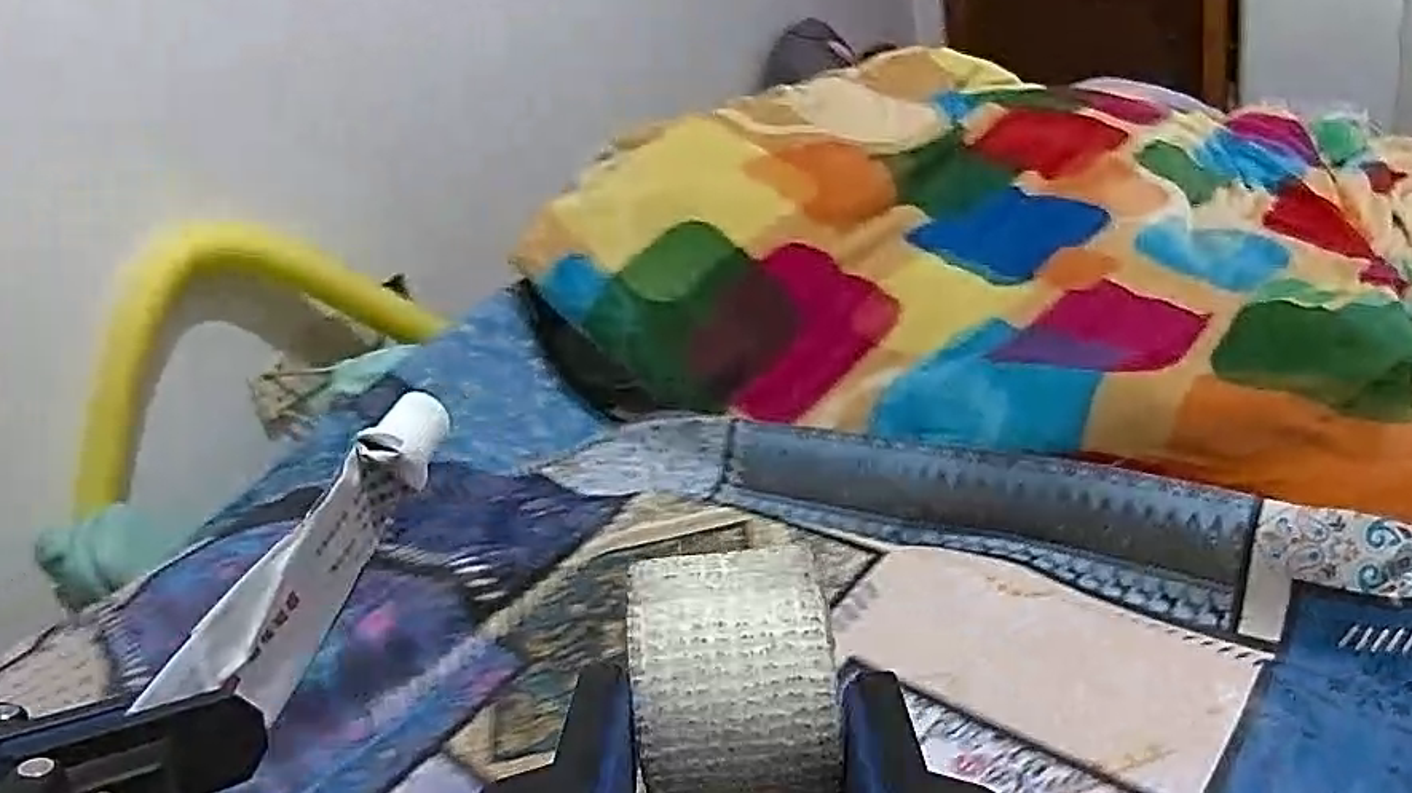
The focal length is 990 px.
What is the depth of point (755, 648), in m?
0.115
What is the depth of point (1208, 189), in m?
0.867
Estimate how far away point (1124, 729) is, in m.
0.417
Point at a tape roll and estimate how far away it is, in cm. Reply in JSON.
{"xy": [731, 640], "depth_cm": 11.6}
